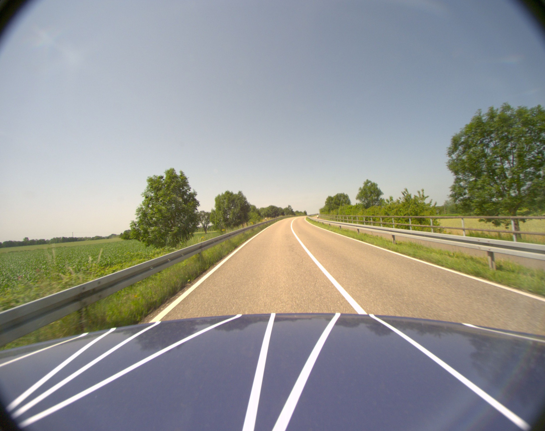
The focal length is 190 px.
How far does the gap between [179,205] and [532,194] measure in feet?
60.2

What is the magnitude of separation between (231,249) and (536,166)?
1396cm

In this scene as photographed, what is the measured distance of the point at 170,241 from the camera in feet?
38.6

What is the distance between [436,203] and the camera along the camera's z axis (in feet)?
47.3

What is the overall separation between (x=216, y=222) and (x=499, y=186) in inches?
1004

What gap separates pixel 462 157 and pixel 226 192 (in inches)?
975

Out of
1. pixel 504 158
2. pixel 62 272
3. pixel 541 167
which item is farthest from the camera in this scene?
pixel 62 272

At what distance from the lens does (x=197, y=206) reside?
13990mm

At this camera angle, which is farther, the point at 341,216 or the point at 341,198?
the point at 341,198

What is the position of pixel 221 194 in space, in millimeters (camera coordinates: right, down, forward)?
(-7537, -3365, 27859)

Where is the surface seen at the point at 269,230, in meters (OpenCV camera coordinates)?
(-0.41, 1.42, 21.17)

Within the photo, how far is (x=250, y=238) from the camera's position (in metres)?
14.0

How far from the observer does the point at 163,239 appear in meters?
12.0

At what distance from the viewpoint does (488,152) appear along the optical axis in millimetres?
8795

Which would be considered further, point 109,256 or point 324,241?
point 109,256

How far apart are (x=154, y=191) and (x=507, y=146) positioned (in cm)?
1846

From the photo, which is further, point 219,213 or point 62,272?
point 219,213

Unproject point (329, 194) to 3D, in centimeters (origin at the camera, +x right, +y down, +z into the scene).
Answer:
(1558, -635, 5324)

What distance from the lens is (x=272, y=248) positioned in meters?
9.88

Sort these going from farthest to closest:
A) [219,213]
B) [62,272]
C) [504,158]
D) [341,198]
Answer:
[341,198]
[219,213]
[62,272]
[504,158]

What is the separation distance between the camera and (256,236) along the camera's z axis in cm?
1587

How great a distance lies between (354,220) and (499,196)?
18.6m

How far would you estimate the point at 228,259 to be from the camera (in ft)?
25.1
